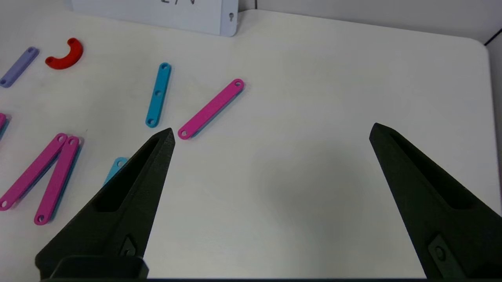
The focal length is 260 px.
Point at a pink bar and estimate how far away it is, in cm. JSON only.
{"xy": [196, 123], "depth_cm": 37.8}
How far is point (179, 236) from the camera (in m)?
0.333
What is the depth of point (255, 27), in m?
0.454
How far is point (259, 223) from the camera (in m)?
0.334
